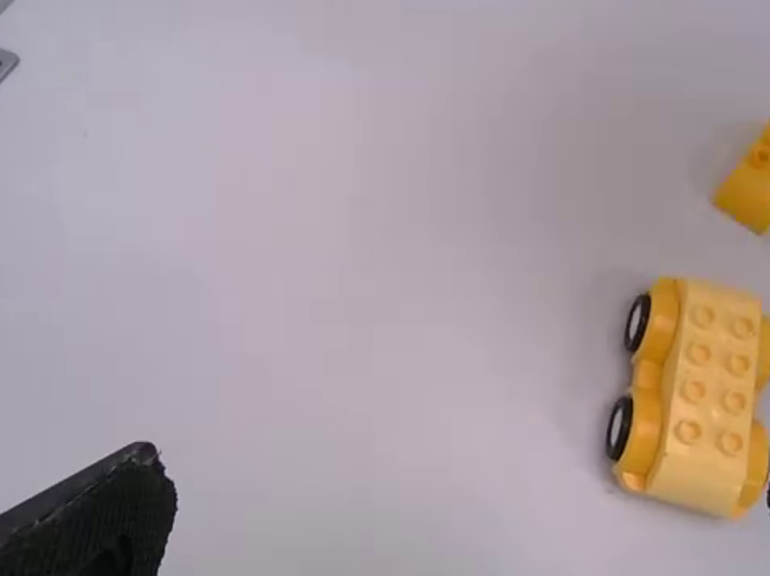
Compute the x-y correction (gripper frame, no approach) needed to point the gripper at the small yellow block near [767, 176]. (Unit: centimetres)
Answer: right: 14.9 centimetres / down: 3.0 centimetres
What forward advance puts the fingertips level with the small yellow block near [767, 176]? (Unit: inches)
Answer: 8.9 inches
